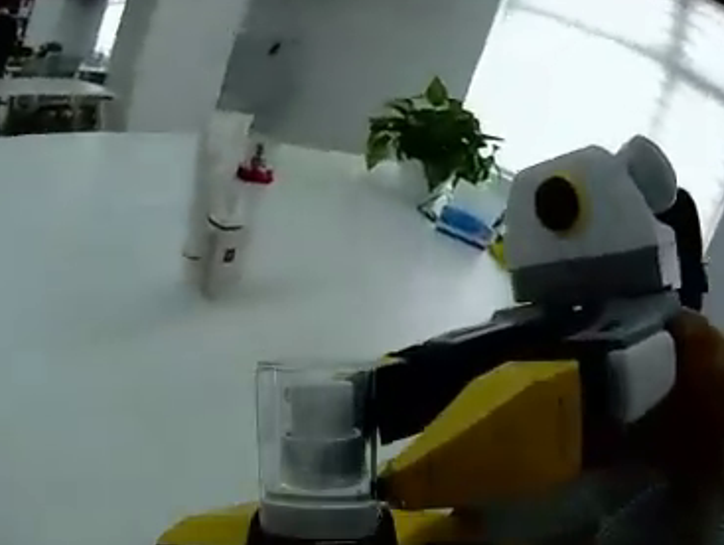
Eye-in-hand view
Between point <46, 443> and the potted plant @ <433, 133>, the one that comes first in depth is point <46, 443>.
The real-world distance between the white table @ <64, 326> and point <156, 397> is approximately 12 centimeters.
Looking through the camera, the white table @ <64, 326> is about 29 centimeters away.
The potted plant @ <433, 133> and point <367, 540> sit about 116 centimeters from each other.
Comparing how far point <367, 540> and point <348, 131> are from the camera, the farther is point <348, 131>.
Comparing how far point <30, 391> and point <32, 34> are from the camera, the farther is point <32, 34>.
